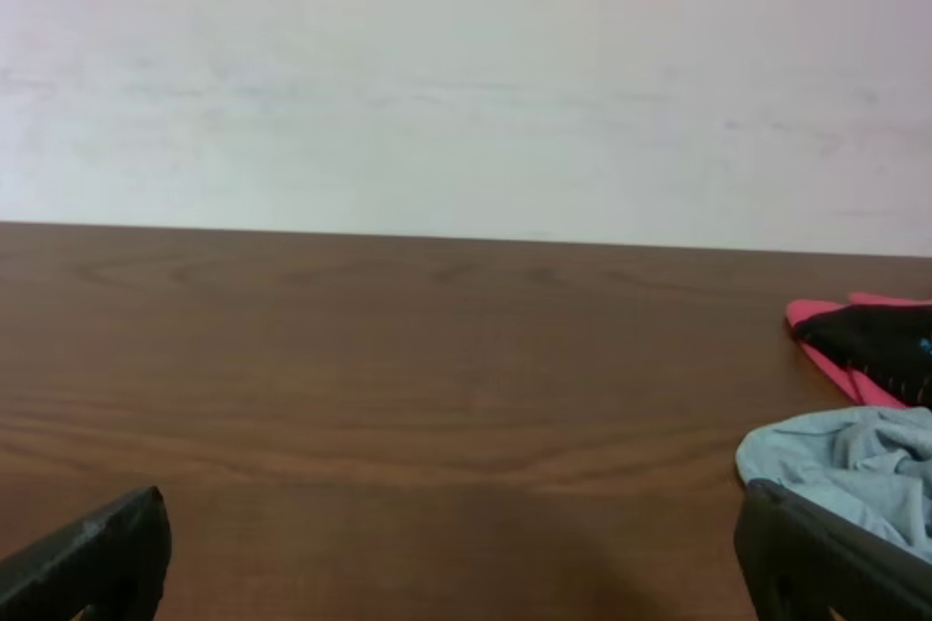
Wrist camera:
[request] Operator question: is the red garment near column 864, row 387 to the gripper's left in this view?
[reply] no
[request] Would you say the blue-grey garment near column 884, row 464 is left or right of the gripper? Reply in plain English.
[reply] From the hand's current position, the blue-grey garment near column 884, row 464 is to the right.
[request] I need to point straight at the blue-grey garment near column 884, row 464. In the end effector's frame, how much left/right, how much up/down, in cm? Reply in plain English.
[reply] The in-plane displacement from the gripper axis to the blue-grey garment near column 884, row 464 amounts to 22.4 cm to the right and 11.9 cm down.
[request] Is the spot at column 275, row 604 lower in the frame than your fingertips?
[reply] Yes.
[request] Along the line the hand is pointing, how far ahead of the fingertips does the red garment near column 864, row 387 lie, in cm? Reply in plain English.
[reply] Looking down the gripper's axis, the fingertips are behind the red garment near column 864, row 387 by 27.2 cm.
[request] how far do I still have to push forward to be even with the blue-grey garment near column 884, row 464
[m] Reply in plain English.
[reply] The fingertips would draw level with the blue-grey garment near column 884, row 464 after a forward move of 0.168 m.
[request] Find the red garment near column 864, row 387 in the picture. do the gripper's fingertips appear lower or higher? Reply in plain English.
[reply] In the picture, the gripper's fingertips appear lower than the red garment near column 864, row 387.
